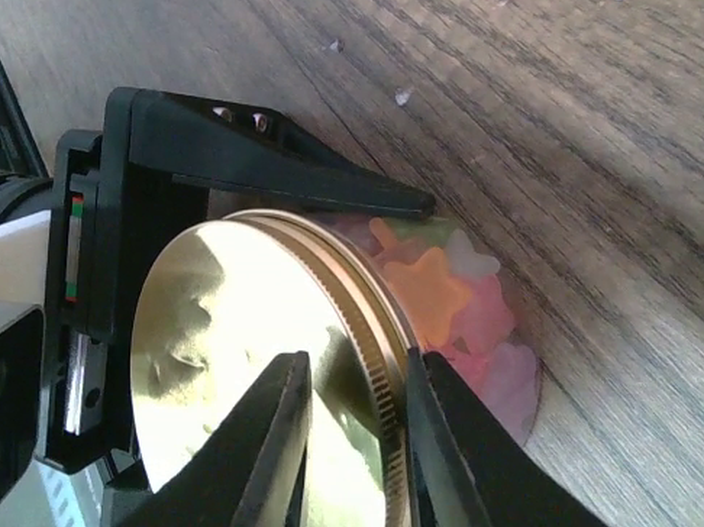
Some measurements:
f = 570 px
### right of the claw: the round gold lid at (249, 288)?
no

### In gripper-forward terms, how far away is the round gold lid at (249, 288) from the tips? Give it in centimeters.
Close to 2.0 centimeters.

